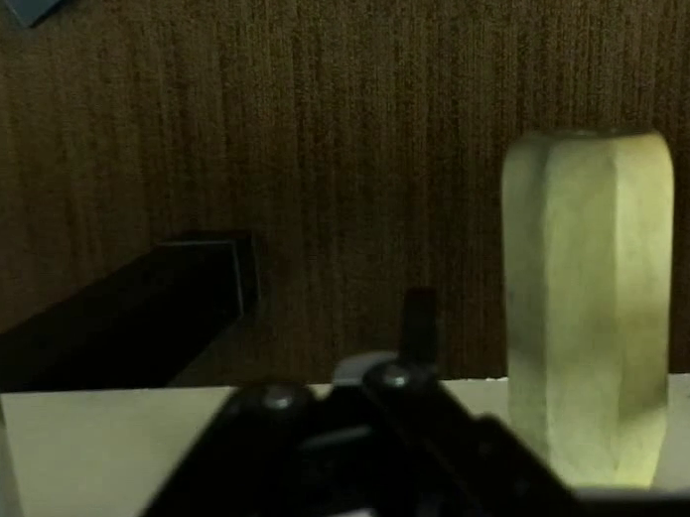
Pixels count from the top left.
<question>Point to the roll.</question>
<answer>Not in this picture</answer>
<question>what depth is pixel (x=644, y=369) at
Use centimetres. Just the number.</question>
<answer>13.6</answer>
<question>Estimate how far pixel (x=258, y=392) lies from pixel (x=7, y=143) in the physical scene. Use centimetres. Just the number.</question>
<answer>107.4</answer>
